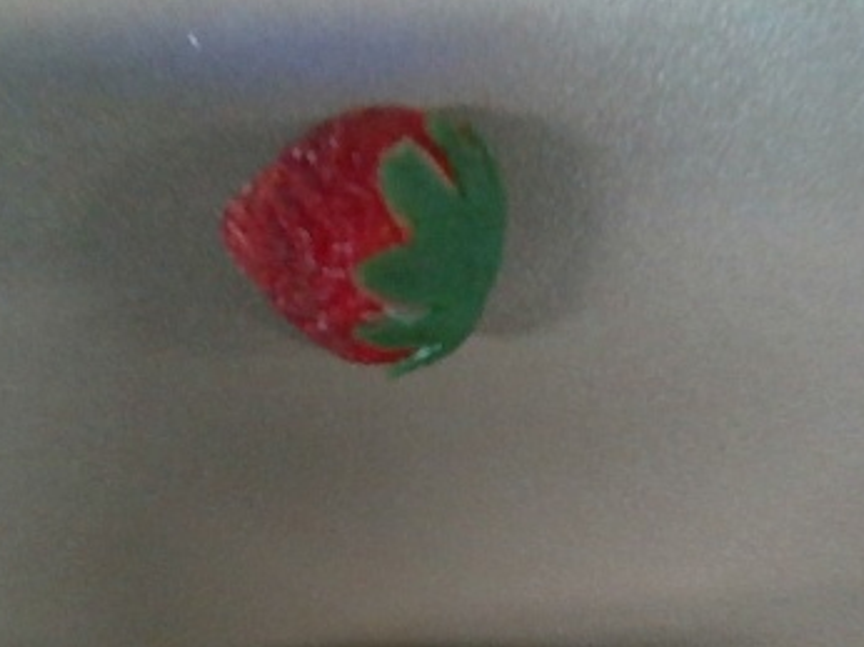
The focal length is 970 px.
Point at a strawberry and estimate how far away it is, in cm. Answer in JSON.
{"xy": [373, 223], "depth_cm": 11.1}
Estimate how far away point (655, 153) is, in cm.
12.9
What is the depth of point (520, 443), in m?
0.14
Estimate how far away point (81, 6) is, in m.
0.12
